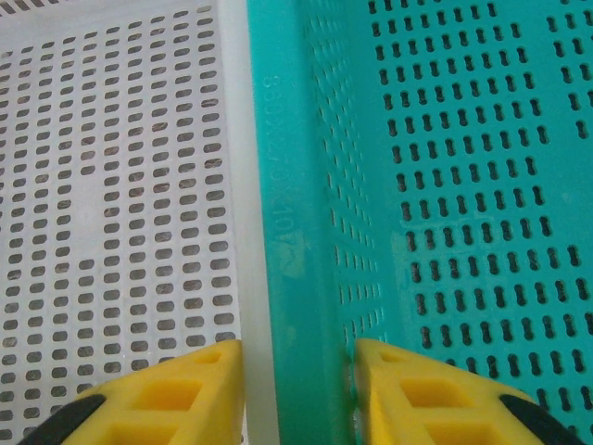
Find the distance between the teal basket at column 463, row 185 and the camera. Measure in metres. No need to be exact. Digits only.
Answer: 0.18
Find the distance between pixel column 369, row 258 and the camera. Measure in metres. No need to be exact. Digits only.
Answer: 0.15
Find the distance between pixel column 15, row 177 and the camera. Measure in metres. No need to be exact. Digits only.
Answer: 0.22
